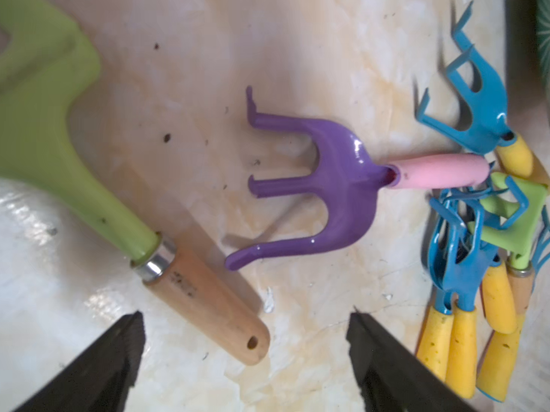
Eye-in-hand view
[request] With x counting up from the image's left edge, would assigning the pink handle at 439,172's x to the wooden handle at 211,304 by mistake give an x that is too small or too large?
(a) too small
(b) too large
[reply] b
[request] Is a rightward move in the image the correct choice for getting from the wooden handle at 211,304 to the pink handle at 439,172?
(a) no
(b) yes
[reply] b
[request] When a scanner sweeps this picture from top to bottom, does it reach the pink handle at 439,172 later than the wooden handle at 211,304?
(a) no
(b) yes
[reply] a
[request] If you ran a tape measure from the lens to each object, which of the pink handle at 439,172 or the wooden handle at 211,304 would give the smaller reading?
(a) the pink handle
(b) the wooden handle
[reply] b
